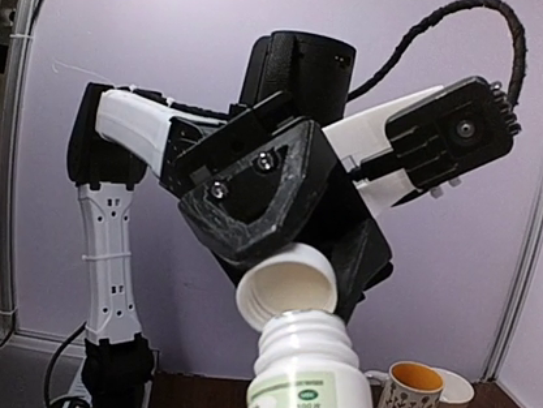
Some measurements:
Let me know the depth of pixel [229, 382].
around 719 millimeters

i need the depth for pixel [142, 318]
around 758 millimeters

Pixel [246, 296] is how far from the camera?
around 120 millimeters

